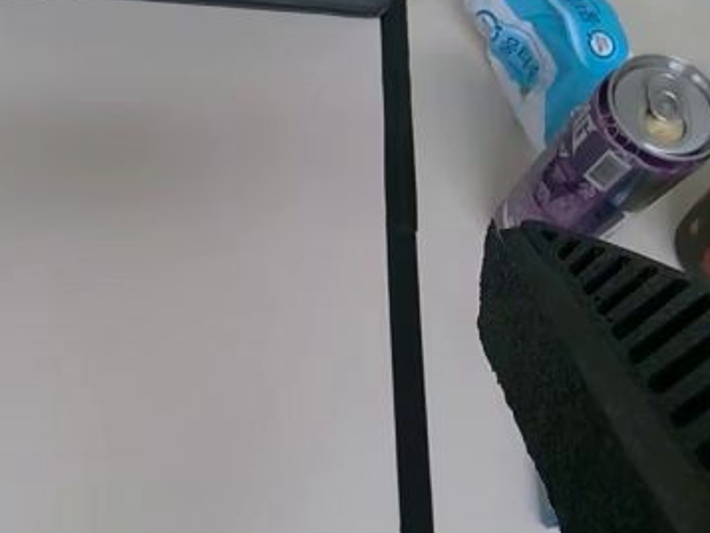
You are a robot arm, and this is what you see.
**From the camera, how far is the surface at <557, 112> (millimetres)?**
481

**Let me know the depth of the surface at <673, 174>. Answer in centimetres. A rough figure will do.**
35

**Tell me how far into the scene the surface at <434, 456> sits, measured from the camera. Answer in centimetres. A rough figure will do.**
43

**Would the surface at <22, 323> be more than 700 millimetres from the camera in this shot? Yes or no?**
No

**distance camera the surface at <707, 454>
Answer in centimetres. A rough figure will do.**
8

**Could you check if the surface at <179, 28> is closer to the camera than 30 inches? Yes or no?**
Yes

